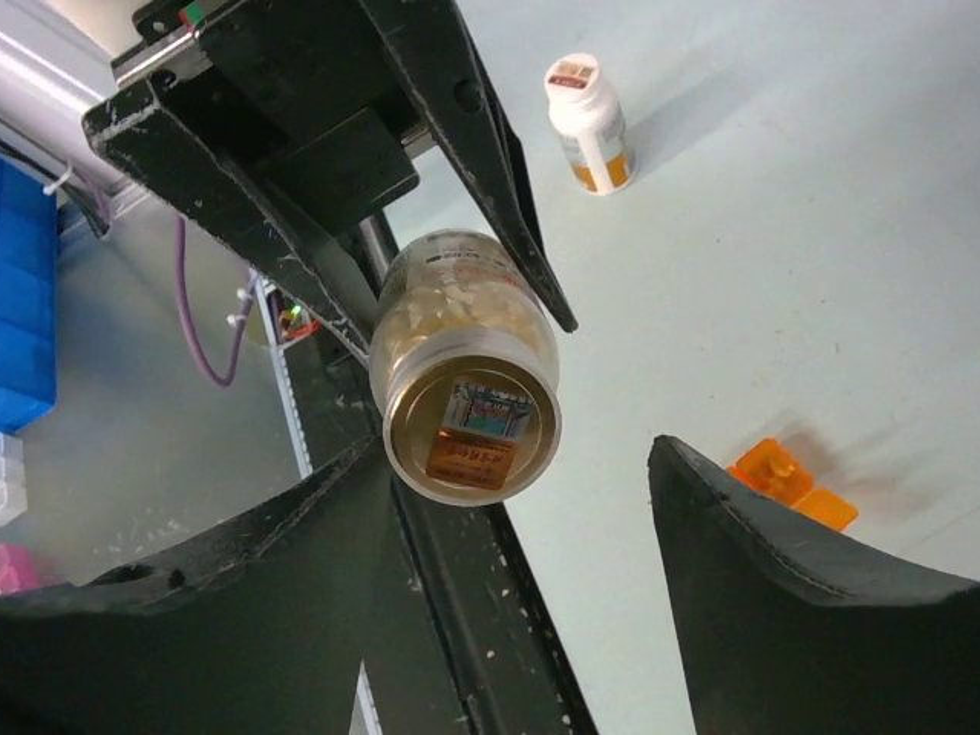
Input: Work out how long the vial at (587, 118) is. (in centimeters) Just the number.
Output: 10.8
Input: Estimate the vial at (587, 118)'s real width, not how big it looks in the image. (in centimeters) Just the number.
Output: 4.6
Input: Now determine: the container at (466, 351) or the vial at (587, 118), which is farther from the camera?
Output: vial
